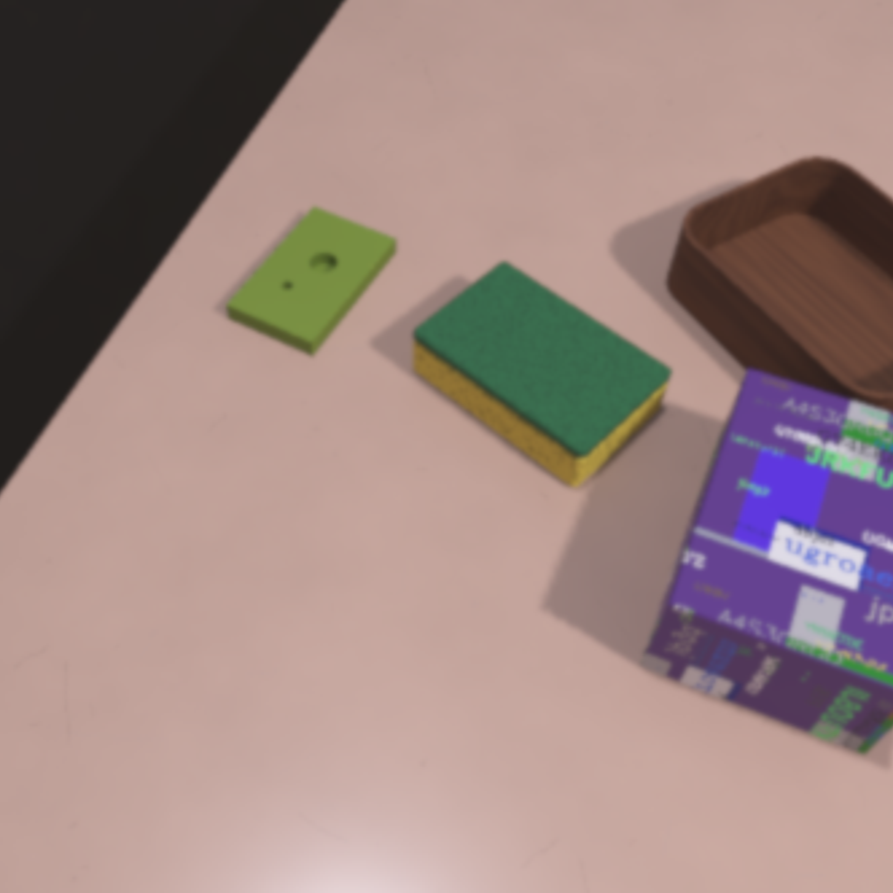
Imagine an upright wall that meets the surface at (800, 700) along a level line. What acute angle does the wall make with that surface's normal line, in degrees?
90

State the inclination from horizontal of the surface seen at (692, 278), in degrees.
90

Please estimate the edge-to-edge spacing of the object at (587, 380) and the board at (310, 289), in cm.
4.4

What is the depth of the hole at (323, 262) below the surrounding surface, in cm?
0.8

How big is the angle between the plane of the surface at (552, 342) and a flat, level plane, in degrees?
0

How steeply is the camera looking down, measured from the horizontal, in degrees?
54

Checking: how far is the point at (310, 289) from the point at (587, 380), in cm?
14.4

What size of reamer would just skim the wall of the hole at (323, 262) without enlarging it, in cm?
1.4

